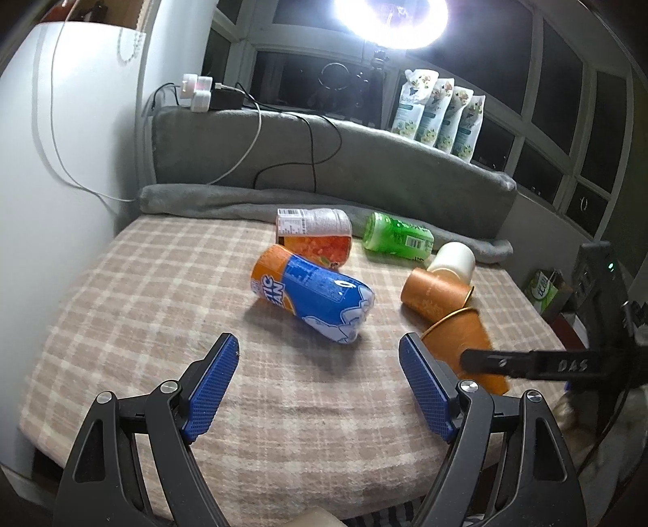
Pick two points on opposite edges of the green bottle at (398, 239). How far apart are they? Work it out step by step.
Real size ≈ 5.8 cm
Endpoints: (395, 255), (402, 222)
Size in the image = √((402 - 395)² + (255 - 222)²) = 34 px
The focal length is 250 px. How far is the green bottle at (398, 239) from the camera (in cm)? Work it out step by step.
Depth = focal length · real size / size in the image = 250 · 5.8 / 34 = 42.6 cm
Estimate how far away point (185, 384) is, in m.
0.074
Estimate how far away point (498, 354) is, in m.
0.143
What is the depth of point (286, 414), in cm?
18.6
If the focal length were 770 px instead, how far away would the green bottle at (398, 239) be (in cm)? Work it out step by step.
Depth = focal length · real size / size in the image = 770 · 5.8 / 34 = 131.4 cm
